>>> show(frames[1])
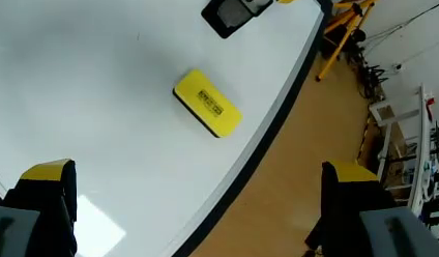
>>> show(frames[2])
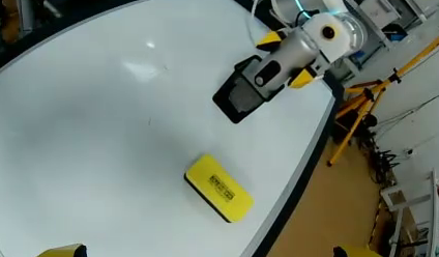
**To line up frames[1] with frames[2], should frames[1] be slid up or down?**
Down.

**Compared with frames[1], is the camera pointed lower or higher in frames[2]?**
Higher.

